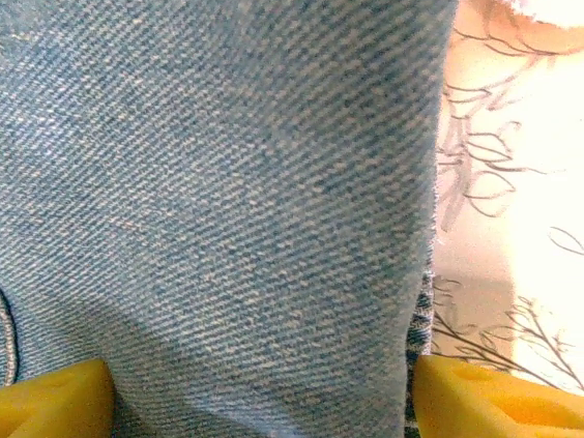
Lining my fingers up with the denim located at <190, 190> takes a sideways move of 0.014 m left.
